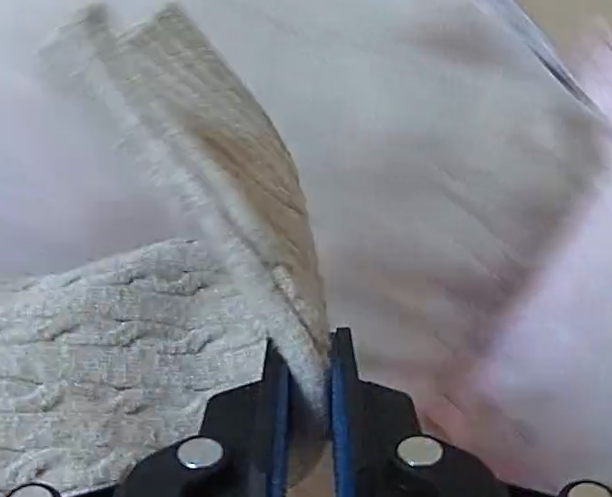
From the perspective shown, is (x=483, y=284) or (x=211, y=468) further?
(x=483, y=284)

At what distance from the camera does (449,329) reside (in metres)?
0.41

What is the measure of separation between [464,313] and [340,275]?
0.13 m

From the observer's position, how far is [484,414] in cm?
49.4

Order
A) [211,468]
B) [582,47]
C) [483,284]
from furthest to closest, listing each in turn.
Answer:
[582,47] → [483,284] → [211,468]

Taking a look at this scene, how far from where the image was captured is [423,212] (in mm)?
339

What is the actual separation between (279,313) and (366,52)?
0.21 meters

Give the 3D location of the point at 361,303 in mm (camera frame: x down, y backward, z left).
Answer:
(35, -355, -36)

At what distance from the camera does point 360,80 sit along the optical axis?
0.29 m

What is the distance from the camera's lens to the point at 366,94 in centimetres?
29.3

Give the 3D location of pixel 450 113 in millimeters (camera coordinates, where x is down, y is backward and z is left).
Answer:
(-81, -318, -87)

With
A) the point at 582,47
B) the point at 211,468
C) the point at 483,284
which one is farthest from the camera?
the point at 582,47

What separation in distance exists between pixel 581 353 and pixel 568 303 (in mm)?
53

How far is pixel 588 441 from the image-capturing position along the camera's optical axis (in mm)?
515

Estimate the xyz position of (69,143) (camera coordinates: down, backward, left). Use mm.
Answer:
(-52, -260, 121)

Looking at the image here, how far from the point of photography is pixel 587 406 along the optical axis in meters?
0.49

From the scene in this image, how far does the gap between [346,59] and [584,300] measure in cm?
34.1

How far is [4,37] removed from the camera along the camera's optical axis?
23.0 centimetres

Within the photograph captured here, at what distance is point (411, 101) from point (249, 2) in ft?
0.36

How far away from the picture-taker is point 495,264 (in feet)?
1.29

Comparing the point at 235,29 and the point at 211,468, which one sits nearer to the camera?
the point at 211,468

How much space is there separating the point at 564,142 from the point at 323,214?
0.20 m
